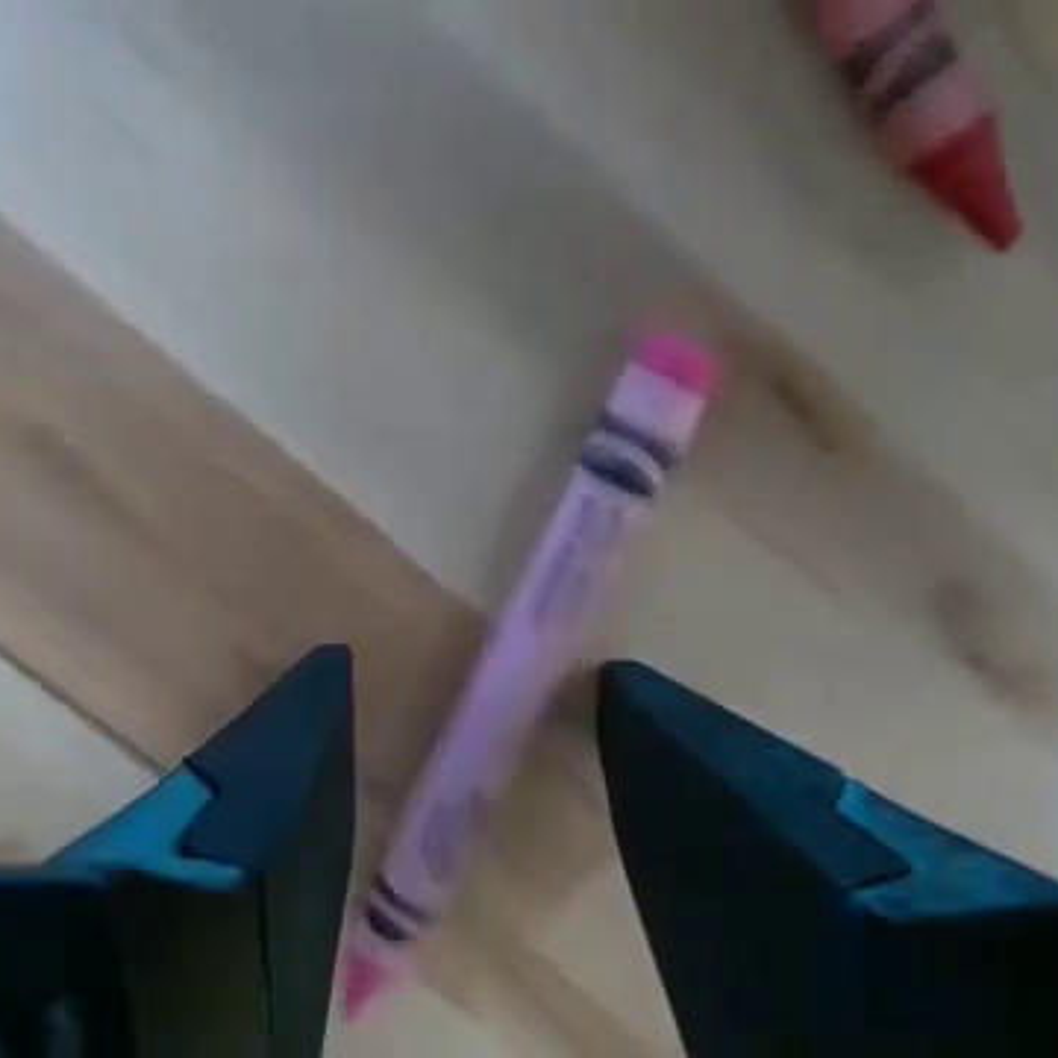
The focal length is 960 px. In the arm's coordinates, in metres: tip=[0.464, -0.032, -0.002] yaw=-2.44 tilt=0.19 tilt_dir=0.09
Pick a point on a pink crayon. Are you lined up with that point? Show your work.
Pink crayon: at (548, 589)
Where the gripper would land: (506, 689)
Gap right in the picture: about 0.005 m
Gap up in the picture: about 0.012 m
Picture right, in the arm's axes = (cos(yaw), sin(yaw)) = (cos(-2.44), sin(-2.44)) = (-0.764, -0.645)
Picture up, in the arm's axes = (-sin(yaw), cos(yaw)) = (0.645, -0.764)
Move = gap right * picture right + gap up * picture up = 0.005 * (-0.764, -0.645) + 0.012 * (0.645, -0.764) = (0.004, -0.012) m
Target = tip + move = (0.464, -0.032) + (0.004, -0.012) = (0.468, -0.044) m
Distance to move = sqrt(0.004^2 + (-0.012)^2) = 0.013 m
Lined up (within 0.02 m)? 0.013 < 0.02, so yes
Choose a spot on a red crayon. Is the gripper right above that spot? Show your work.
Red crayon: at (915, 107)
Where the gripper would land: (506, 689)
Gap right in the picture: about 0.037 m
Gap up in the picture: about 0.062 m
Picture right, in the arm's axes = (cos(yaw), sin(yaw)) = (cos(-2.44), sin(-2.44)) = (-0.764, -0.645)
Picture up, in the arm's axes = (-sin(yaw), cos(yaw)) = (0.645, -0.764)
Move = gap right * picture right + gap up * picture up = 0.037 * (-0.764, -0.645) + 0.062 * (0.645, -0.764) = (0.012, -0.071) m
Target = tip + move = (0.464, -0.032) + (0.012, -0.071) = (0.476, -0.103) m
Distance to move = sqrt(0.012^2 + (-0.071)^2) = 0.072 m
Lined up (within 0.02 m)? 0.072 >= 0.02, so no
